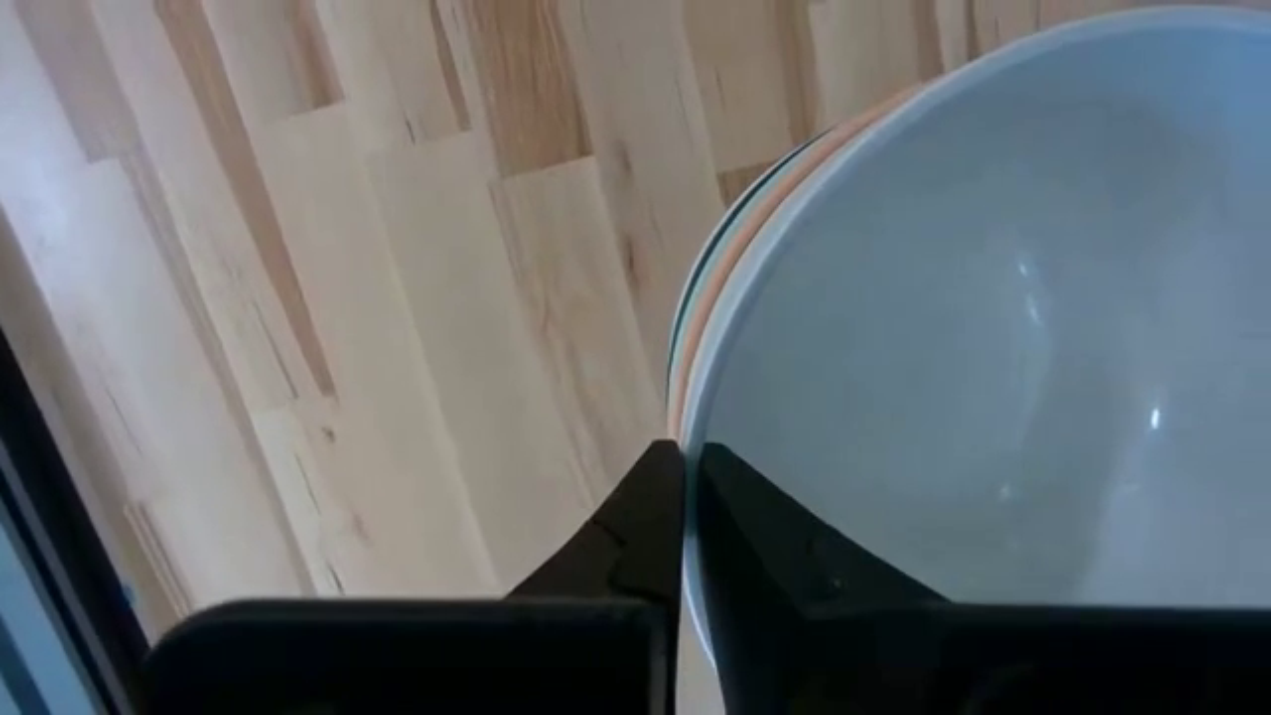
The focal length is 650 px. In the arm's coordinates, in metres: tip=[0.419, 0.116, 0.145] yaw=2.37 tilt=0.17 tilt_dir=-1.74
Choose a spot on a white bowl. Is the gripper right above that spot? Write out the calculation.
White bowl: pixel (982, 370)
Where the gripper would land: (704, 331)
Error right in the image ≈ 0.063 m
Error up in the image ≈ 0.010 m, after correcting for the viewing angle (in raw pixels, the point is below the landing spot)
Image right, in the arm's axes = (cos(yaw), sin(yaw)) = (cos(2.37), sin(2.37)) = (-0.717, 0.697)
Image up, in the arm's axes = (-sin(yaw), cos(yaw)) = (-0.697, -0.717)
Move = error right · image right + error up · image up = 0.063 · (-0.717, 0.697) + 0.010 · (-0.697, -0.717) = (-0.052, 0.037) m
New position = tip + move = (0.419, 0.116) + (-0.052, 0.037) = (0.367, 0.153) m
Distance to move = √((-0.052)² + 0.037²) = 0.064 m
Lined up (within 0.02 m)? 0.064 ≥ 0.02, so no
